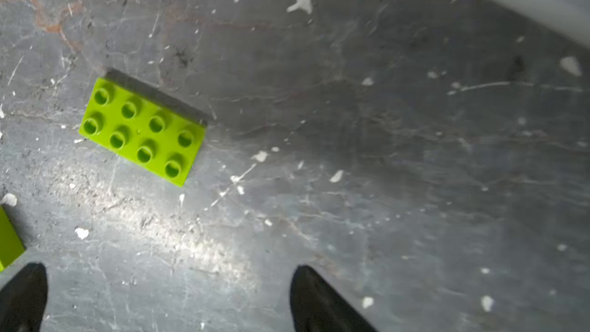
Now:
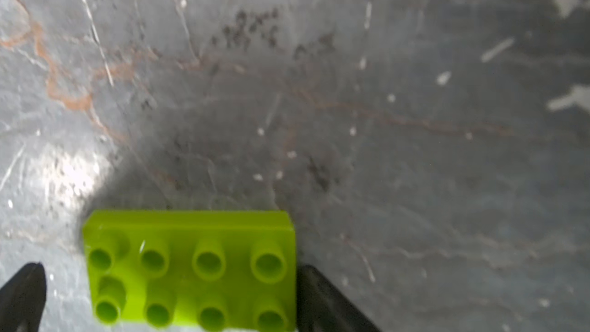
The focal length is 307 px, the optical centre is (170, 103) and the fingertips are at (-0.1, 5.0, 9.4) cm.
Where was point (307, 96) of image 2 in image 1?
[172, 14]
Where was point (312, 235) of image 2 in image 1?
[181, 94]
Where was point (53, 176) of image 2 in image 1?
[39, 73]
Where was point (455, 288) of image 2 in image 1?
[257, 118]
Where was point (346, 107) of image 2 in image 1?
[192, 18]
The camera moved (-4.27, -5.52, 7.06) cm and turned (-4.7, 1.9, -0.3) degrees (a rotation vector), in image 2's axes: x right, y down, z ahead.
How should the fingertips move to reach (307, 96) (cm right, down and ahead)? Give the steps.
Same point in image 1: (172, 14)
Lens distortion: small
With the camera's turn undone = (172, 14) rotated by (4.7, -1.9, 0.3) degrees = (162, -14)
Shift in x = 162 - 307 = -145 px
Pixels from centre = 162 - 170 = -8 px
Depth = (focal length * move right - pixels from centre * move ahead) / shift = (307 * (-4.27) - (-8) * 7.06) / (-145) = (-1310.89 - (-56.48)) / (-145) = -1254.41 / (-145) = 8.7 cm
Right of the camera = (x - centre x) * depth / focal length = (307 - 170) * 8.7 / 307 = 3.9 cm
Down from the camera = (y - centre y) * depth / focal length = (96 - 103) * 8.7 / 307 = -0.2 cm
From the fingertips = (right, down, depth) - fingertips = (3.9, -0.2, 8.7) - (-0.1, 5.0, 9.4) = (4.0, -5.2, -0.7) cm
Would the fingertips close on that exact spot? no
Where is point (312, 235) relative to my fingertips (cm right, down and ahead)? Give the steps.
Same point in image 1: (181, 94)
Lens distortion: small
With the camera's turn undone = (181, 94) rotated by (4.7, -1.9, 0.3) degrees = (171, 69)
Shift in y = 69 - 235 = -166 px
Pixels from centre = 69 - 103 = -34 px
Depth = (focal length * move down - pixels from centre * move ahead) / shift = (307 * (-5.52) - (-34) * 7.06) / (-166) = (-1694.64 - (-240.04)) / (-166) = -1454.6 / (-166) = 8.8 cm
Right of the camera: about 4.1 cm
Down from the camera: about 3.5 cm
From the fingertips = (right, down, depth) - fingertips = (4.1, 3.5, 8.8) - (-0.1, 5.0, 9.4) = (4.2, -1.5, -0.6) cm
Would the fingertips close on that exact spot? maybe
